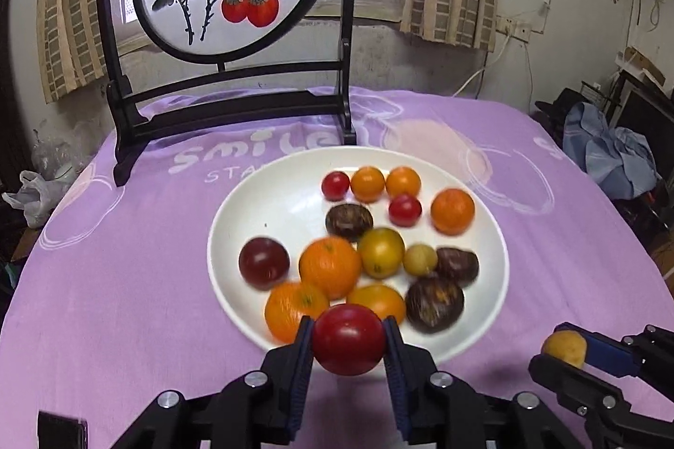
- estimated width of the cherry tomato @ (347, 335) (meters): 0.03
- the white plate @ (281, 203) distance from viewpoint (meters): 0.29
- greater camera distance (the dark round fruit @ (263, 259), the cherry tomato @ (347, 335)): dark round fruit
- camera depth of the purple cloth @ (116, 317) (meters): 0.19
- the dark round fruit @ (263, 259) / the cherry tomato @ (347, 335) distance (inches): 5
